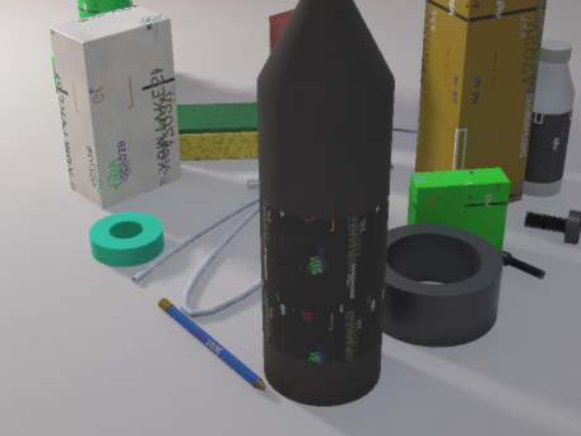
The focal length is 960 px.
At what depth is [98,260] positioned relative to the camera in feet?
2.822

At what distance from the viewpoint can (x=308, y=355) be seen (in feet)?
2.200

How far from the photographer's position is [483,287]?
73.8 centimetres

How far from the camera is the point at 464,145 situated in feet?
2.928

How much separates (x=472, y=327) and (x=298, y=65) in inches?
11.01

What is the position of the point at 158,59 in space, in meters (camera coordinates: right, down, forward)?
(-0.128, -0.154, 0.923)

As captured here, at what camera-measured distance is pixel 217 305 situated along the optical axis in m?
0.791

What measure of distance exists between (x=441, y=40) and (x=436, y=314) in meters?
0.272

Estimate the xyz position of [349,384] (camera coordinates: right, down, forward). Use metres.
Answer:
(0.042, 0.118, 0.687)

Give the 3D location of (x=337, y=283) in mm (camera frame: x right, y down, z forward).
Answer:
(31, 44, 640)

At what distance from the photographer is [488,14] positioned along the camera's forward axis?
0.836 m

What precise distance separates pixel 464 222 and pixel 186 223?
0.262 metres

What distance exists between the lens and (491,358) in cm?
74.1

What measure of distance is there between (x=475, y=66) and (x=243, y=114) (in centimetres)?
28.9

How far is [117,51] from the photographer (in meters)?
0.888

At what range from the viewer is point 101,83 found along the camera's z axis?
0.888m
